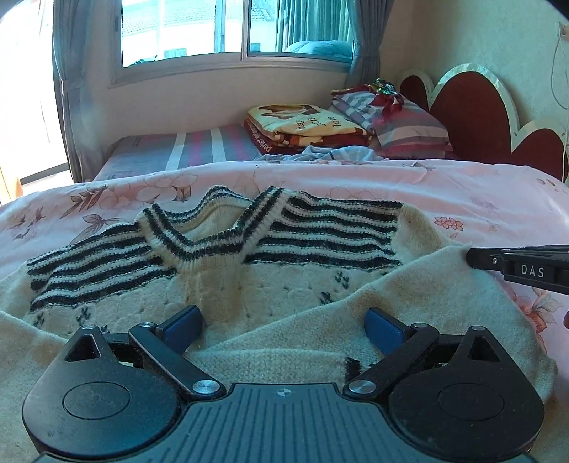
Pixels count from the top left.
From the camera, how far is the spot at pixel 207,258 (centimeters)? 16.4
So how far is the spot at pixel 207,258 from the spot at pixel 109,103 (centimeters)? 170.7
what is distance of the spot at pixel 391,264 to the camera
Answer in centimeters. 17.7
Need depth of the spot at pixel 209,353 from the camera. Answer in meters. 0.116
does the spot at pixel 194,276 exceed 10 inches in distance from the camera no
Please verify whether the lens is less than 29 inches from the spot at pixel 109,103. no
